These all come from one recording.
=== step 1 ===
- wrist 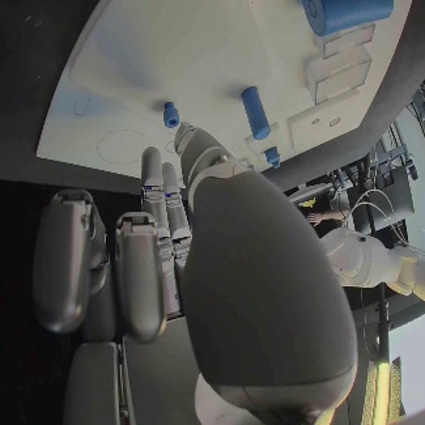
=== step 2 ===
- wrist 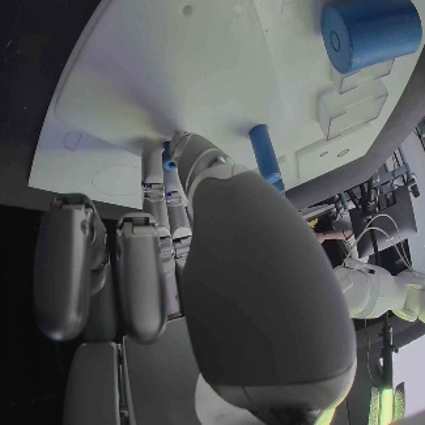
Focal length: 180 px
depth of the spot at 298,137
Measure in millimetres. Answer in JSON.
{"result_mm": 180}

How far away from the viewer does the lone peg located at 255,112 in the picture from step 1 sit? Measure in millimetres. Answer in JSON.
{"result_mm": 137}

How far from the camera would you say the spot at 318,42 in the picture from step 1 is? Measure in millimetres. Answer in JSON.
{"result_mm": 105}

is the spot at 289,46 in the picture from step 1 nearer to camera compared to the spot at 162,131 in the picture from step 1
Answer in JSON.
{"result": true}

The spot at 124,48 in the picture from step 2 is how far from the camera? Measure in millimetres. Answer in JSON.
{"result_mm": 62}

